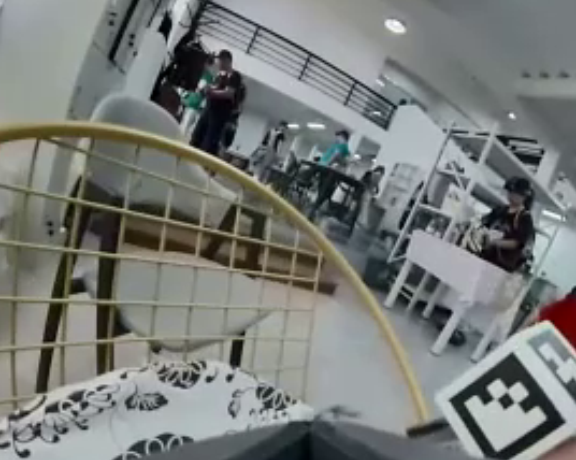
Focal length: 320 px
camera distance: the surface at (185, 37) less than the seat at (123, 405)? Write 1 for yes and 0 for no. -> 0
